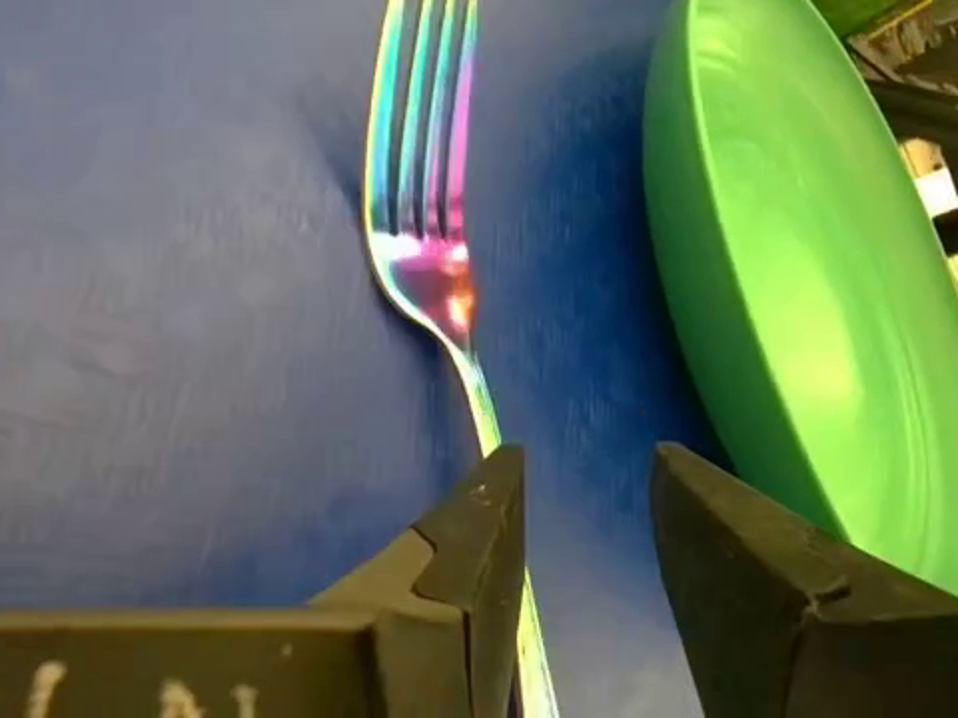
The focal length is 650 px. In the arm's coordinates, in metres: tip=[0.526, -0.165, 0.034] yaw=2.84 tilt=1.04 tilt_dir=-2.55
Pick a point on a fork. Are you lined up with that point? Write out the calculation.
Fork: pixel (428, 238)
Going straight down, the gripper lands at: (478, 498)
Gap right in the image ≈ -0.018 m
Gap up in the image ≈ 0.050 m
Image right, in the arm's axes = (cos(yaw), sin(yaw)) = (cos(2.84), sin(2.84)) = (-0.955, 0.297)
Image up, in the arm's axes = (-sin(yaw), cos(yaw)) = (-0.297, -0.955)
Move = gap right × image right + gap up × image up = -0.018 × (-0.955, 0.297) + 0.050 × (-0.297, -0.955) = (0.002, -0.053) m
New position = tip + move = (0.526, -0.165) + (0.002, -0.053) = (0.528, -0.218) m
Distance to move = √(0.002² + (-0.053)²) = 0.053 m
Lined up (within 0.02 m)? 0.053 ≥ 0.02, so no
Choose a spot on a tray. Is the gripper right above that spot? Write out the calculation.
Tray: pixel (837, 300)
Going straight down, the gripper lands at: (478, 498)
Gap right in the image ≈ 0.181 m
Gap up in the image ≈ 0.105 m
Image right, in the arm's axes = (cos(yaw), sin(yaw)) = (cos(2.84), sin(2.84)) = (-0.955, 0.297)
Image up, in the arm's axes = (-sin(yaw), cos(yaw)) = (-0.297, -0.955)
Move = gap right × image right + gap up × image up = 0.181 × (-0.955, 0.297) + 0.105 × (-0.297, -0.955) = (-0.204, -0.047) m
New position = tip + move = (0.526, -0.165) + (-0.204, -0.047) = (0.322, -0.212) m
Distance to move = √((-0.204)² + (-0.047)²) = 0.209 m
Lined up (within 0.02 m)? 0.209 ≥ 0.02, so no
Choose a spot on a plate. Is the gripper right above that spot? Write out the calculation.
Plate: pixel (817, 342)
Going straight down, the gripper lands at: (478, 498)
Gap right in the image ≈ 0.158 m
Gap up in the image ≈ 0.080 m
Image right, in the arm's axes = (cos(yaw), sin(yaw)) = (cos(2.84), sin(2.84)) = (-0.955, 0.297)
Image up, in the arm's axes = (-sin(yaw), cos(yaw)) = (-0.297, -0.955)
Move = gap right × image right + gap up × image up = 0.158 × (-0.955, 0.297) + 0.080 × (-0.297, -0.955) = (-0.175, -0.029) m
New position = tip + move = (0.526, -0.165) + (-0.175, -0.029) = (0.351, -0.194) m
Distance to move = √((-0.175)² + (-0.029)²) = 0.177 m
Lined up (within 0.02 m)? 0.177 ≥ 0.02, so no
